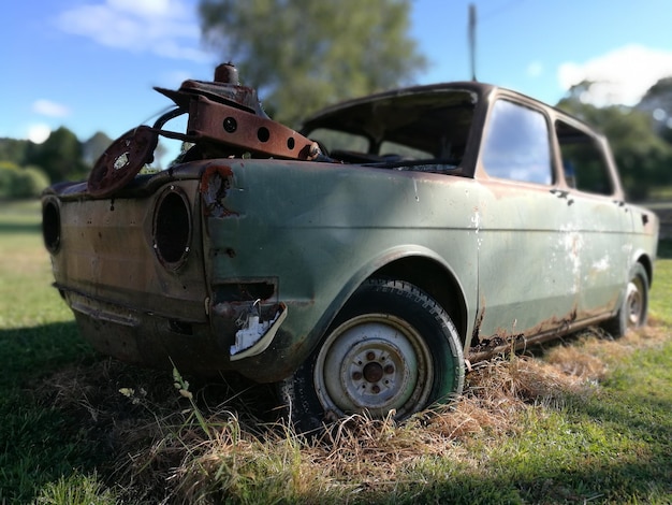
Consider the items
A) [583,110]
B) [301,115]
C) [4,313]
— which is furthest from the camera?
[583,110]

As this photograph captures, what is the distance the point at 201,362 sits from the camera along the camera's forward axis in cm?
224

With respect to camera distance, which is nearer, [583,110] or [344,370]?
[344,370]

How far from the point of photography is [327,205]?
2250mm

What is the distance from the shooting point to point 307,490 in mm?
1998

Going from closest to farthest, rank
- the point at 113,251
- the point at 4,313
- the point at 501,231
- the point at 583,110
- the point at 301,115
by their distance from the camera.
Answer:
the point at 113,251
the point at 501,231
the point at 4,313
the point at 301,115
the point at 583,110

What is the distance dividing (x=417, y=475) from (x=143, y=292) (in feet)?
4.57

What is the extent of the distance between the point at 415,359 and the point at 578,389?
1303 mm

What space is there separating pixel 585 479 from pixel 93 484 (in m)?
2.01

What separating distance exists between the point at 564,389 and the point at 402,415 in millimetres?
1216

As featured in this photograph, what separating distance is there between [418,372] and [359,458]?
56 cm

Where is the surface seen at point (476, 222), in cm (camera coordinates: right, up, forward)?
(74, 16, 287)

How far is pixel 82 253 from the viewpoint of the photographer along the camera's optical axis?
2.85 metres

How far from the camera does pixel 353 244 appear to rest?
231 centimetres

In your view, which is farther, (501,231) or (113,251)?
(501,231)

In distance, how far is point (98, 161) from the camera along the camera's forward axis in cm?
268

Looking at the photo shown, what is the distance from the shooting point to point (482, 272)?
2902mm

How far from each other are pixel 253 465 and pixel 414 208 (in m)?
1.33

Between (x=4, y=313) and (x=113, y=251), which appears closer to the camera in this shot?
(x=113, y=251)

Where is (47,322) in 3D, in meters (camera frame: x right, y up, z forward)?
(-2.79, -0.68, 5.23)

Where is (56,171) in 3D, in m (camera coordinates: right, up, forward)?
(-17.46, 5.06, 33.75)

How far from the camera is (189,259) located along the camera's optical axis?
213cm

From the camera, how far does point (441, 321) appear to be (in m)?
2.59
